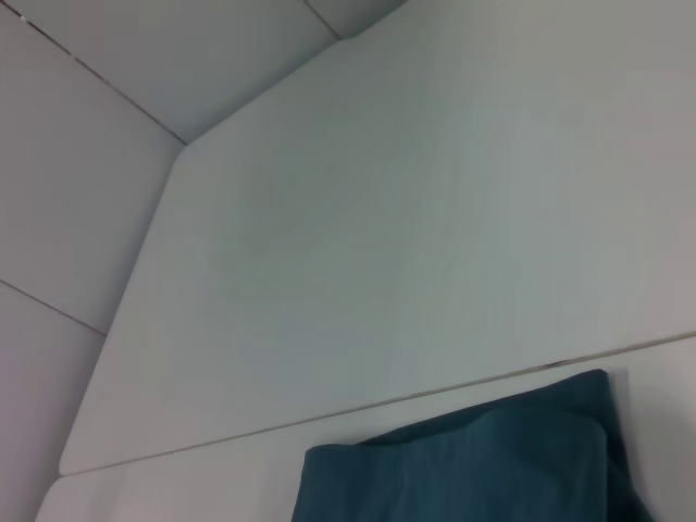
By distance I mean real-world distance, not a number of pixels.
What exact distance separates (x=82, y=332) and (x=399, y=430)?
2.151ft

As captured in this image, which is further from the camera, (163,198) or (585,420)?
(163,198)

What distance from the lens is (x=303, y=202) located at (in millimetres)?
787

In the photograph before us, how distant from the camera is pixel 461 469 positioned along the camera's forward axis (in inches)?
17.31

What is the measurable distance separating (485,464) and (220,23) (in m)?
0.784

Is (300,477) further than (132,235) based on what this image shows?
No

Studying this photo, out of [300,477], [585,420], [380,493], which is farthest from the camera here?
[300,477]

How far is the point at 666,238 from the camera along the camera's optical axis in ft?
1.404

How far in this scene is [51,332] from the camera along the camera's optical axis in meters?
0.950

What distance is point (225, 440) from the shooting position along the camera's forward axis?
2.111 ft

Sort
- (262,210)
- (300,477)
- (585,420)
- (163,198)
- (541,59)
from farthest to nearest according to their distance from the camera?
(163,198) → (262,210) → (541,59) → (300,477) → (585,420)

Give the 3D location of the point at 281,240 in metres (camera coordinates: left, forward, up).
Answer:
(0.087, 0.777, 0.027)

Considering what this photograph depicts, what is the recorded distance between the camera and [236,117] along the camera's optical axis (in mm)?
1101

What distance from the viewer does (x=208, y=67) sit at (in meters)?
1.050

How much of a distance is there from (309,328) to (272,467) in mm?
135

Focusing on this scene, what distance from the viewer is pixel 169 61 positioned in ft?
3.448

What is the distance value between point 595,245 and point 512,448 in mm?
155

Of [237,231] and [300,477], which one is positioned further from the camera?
[237,231]

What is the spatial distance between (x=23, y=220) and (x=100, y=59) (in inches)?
11.65

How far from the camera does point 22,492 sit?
33.87 inches

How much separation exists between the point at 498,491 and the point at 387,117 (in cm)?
46.9

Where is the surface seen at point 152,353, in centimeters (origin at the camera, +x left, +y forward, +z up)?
(25.9, 85.1, -11.6)

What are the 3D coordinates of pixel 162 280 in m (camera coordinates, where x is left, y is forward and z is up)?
(0.278, 0.958, -0.024)
